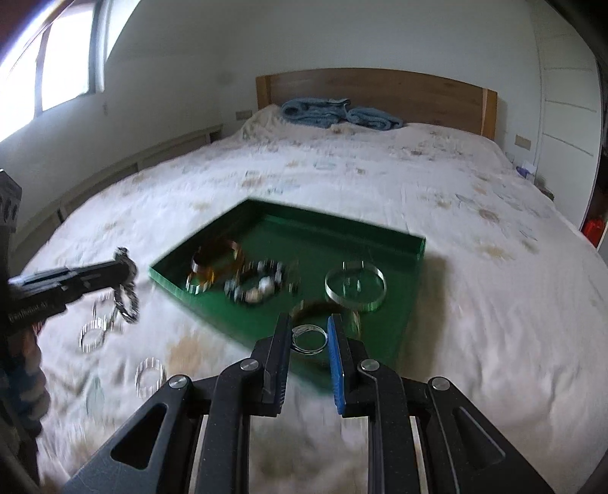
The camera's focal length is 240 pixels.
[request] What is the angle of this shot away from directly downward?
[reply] 55°
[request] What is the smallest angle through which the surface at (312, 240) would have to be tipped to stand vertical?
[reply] 87°
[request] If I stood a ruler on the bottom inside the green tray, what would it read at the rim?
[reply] 2.6 cm
